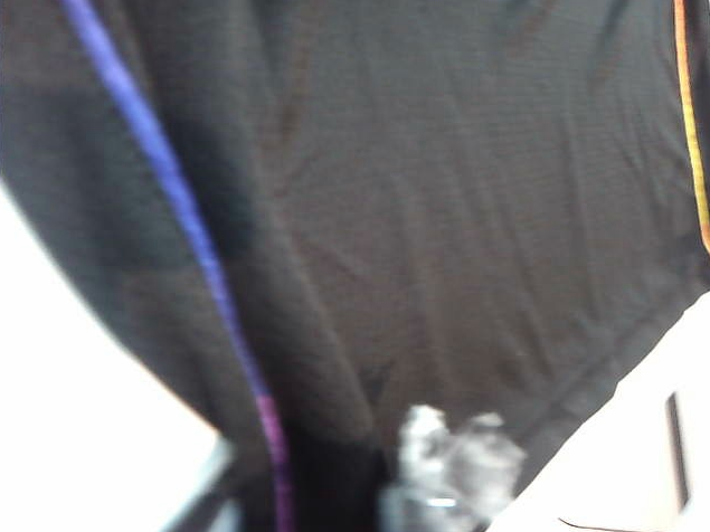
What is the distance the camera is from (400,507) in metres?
0.082

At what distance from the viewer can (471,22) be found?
6.24 inches

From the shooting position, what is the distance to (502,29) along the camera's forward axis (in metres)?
0.168

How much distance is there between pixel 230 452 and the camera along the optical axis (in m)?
0.103

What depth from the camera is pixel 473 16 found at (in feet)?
0.522

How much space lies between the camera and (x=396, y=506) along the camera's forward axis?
0.269ft

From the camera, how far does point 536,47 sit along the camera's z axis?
18.2cm
